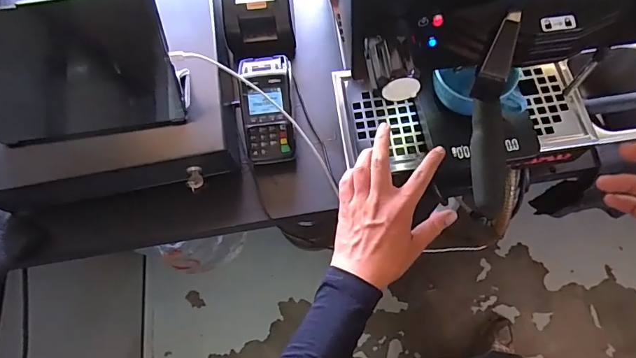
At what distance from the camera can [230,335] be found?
4.861 feet

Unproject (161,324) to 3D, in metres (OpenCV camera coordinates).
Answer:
(-0.539, 0.502, 1.481)

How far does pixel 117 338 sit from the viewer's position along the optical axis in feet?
4.306

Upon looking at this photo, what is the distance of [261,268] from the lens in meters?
1.519

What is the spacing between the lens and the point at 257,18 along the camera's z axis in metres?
0.667

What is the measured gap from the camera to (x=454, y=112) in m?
0.506

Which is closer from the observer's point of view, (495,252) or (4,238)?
(4,238)

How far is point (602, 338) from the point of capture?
135.5 centimetres

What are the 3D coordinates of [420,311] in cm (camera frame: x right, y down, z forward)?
(35.5, 45.3, 143.4)

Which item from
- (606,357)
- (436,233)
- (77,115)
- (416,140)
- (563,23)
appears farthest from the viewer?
(606,357)

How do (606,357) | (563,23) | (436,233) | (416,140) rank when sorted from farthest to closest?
(606,357), (416,140), (436,233), (563,23)

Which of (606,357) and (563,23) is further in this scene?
(606,357)

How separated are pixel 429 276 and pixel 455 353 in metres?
0.254

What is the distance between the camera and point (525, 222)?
4.763 feet

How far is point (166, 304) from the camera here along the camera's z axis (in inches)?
59.03

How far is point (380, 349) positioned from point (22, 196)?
3.755 ft

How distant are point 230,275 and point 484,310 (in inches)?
35.15

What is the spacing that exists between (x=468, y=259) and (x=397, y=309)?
309 millimetres

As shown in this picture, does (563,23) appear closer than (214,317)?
Yes

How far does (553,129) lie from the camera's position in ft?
1.742

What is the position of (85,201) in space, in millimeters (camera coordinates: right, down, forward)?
(-356, 34, 655)

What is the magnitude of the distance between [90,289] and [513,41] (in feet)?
4.139

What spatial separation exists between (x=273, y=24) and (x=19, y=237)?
0.490m
